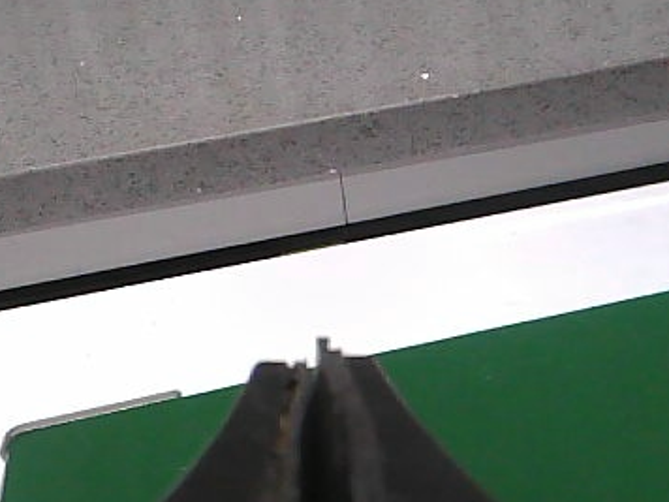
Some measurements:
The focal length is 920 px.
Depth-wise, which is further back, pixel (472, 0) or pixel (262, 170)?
pixel (472, 0)
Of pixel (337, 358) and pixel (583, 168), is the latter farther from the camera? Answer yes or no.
yes
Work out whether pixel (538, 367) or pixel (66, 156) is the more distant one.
pixel (66, 156)
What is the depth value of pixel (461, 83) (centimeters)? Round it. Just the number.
57
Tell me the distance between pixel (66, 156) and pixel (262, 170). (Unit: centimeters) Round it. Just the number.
12
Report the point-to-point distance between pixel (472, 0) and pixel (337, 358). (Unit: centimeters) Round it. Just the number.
60
